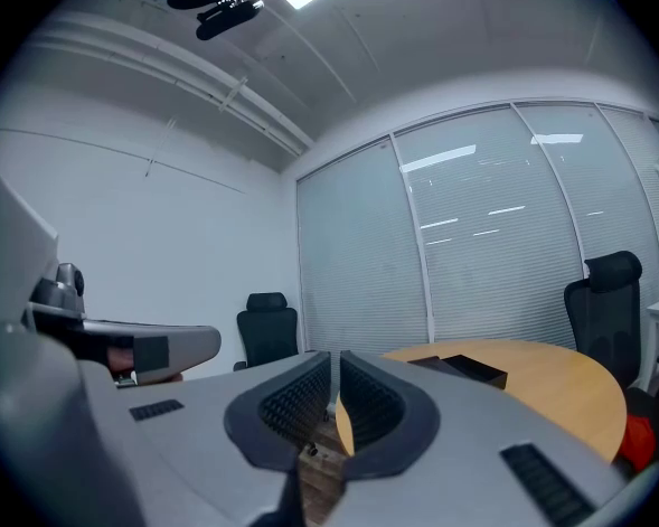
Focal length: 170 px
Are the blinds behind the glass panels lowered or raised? The blinds are lowered.
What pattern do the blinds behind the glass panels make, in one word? Stripes
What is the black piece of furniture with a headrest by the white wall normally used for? It is a chair, normally used for sitting on.
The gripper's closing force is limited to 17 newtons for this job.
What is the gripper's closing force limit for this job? The closing force limit is 17 newtons.
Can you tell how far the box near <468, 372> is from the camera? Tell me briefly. 17.6 inches or so.
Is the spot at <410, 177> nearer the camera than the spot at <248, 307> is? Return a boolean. True
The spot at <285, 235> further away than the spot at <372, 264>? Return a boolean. True
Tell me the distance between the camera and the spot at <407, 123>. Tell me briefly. Maybe 43.0 inches.
